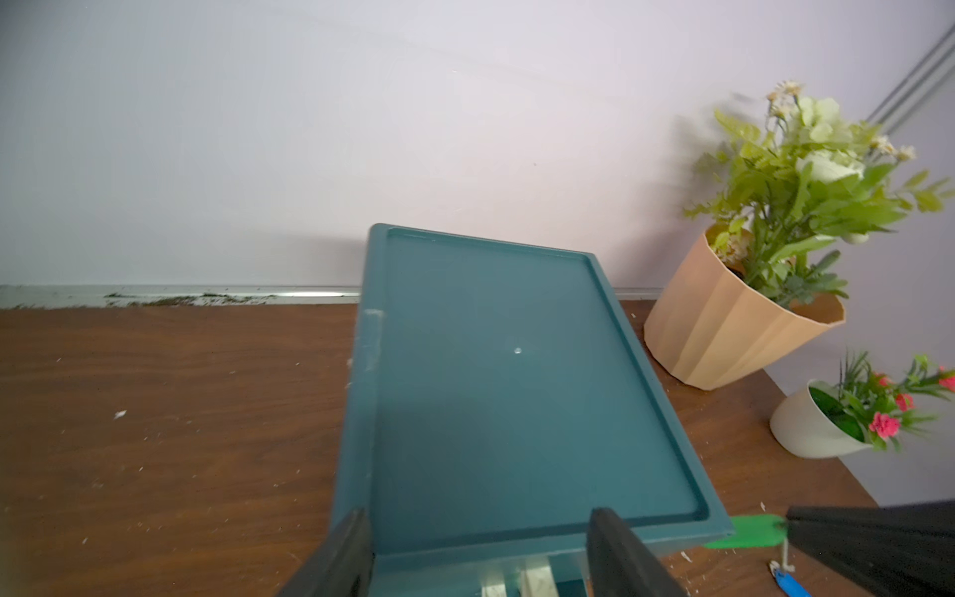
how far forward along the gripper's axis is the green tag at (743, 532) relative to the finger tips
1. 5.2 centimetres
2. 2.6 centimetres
1
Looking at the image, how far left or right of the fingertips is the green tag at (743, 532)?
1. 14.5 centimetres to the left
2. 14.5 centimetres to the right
2
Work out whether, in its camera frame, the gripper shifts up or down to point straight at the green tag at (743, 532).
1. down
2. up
1
